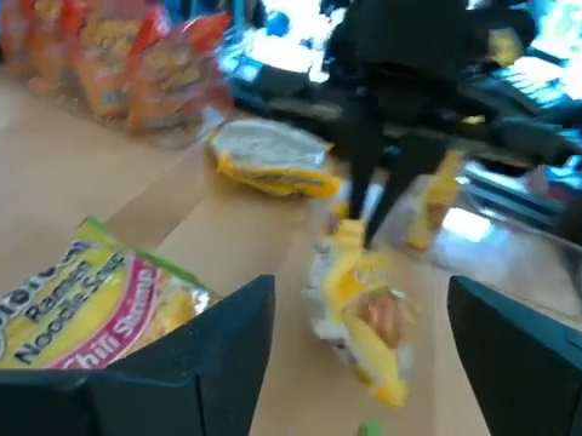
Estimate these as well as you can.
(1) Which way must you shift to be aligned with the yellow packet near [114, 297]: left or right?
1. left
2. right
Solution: 1
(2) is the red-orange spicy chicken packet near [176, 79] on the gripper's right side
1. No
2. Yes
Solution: 1
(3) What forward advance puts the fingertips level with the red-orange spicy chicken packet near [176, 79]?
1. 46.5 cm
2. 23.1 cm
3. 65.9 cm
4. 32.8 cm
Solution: 4
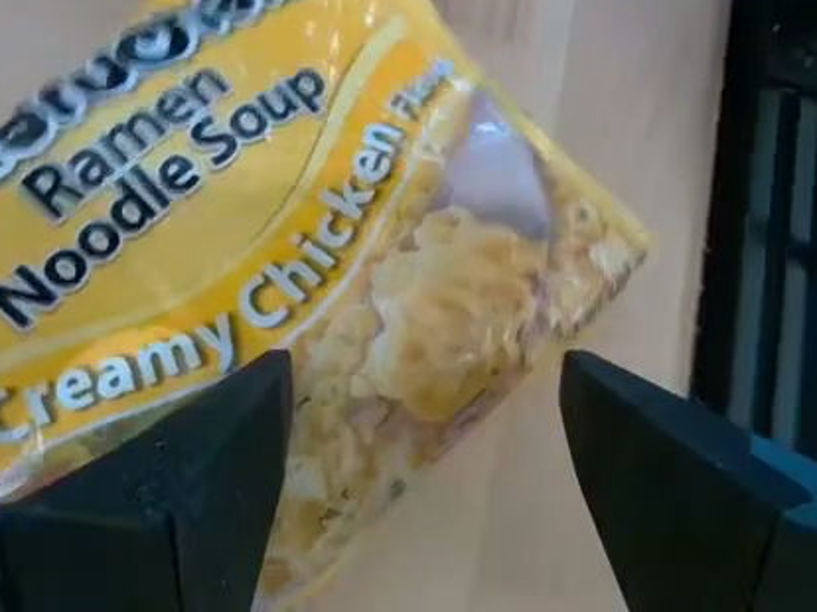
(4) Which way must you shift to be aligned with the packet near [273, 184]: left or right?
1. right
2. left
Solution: 2
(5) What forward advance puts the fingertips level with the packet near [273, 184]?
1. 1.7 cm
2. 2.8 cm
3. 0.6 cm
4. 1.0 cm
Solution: 2
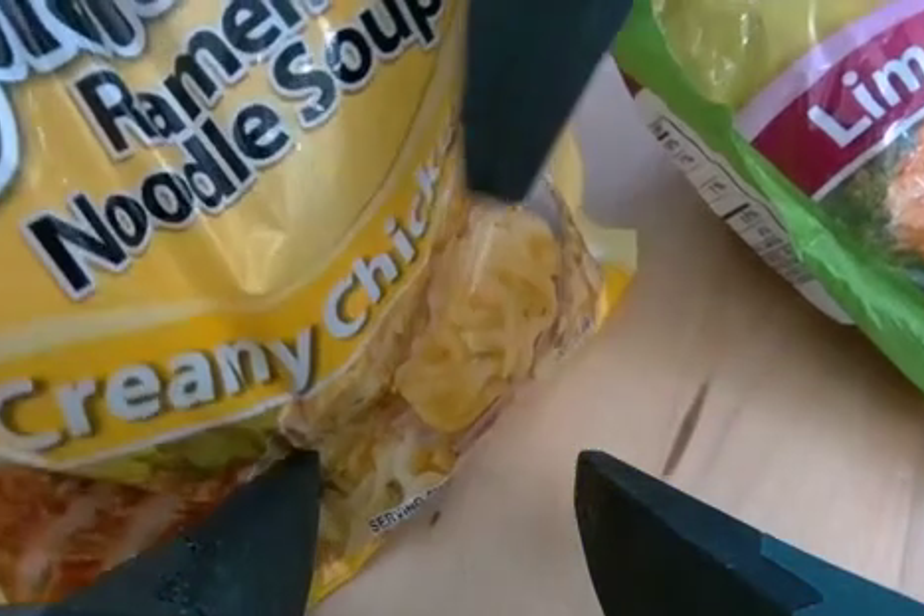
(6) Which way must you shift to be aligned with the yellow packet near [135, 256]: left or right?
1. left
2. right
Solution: 1
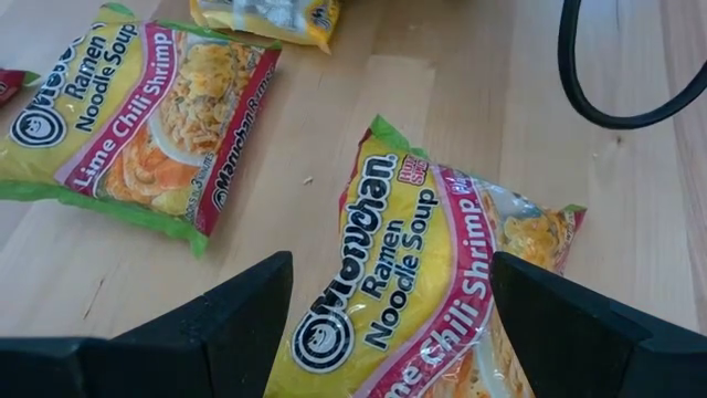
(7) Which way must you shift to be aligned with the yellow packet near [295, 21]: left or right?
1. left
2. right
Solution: 1
